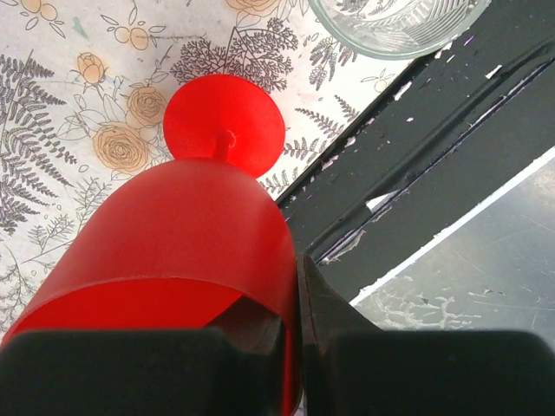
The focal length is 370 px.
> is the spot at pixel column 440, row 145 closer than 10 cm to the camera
Nope.
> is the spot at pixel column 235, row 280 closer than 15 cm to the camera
Yep.
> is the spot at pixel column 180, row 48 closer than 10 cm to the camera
Nope.
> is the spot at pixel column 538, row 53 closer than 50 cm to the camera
Yep.
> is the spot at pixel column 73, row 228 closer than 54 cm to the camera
Yep.
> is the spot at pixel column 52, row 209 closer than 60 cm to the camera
Yep.
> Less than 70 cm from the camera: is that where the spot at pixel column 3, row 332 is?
Yep.
